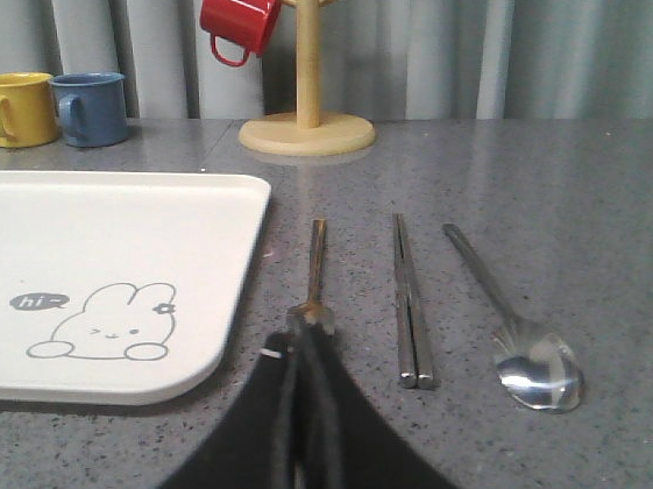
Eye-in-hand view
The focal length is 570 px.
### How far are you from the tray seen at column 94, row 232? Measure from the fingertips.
31.6 cm

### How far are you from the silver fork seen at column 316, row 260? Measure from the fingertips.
24.0 cm

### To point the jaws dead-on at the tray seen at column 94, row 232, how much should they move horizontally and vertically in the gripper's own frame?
left: 13.9 cm, down: 7.9 cm

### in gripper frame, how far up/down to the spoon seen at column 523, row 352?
down: 8.3 cm

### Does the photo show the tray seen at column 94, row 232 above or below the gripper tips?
above

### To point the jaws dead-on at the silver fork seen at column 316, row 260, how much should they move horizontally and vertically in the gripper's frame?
right: 1.3 cm, down: 7.9 cm

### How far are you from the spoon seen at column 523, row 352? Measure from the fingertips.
19.0 cm

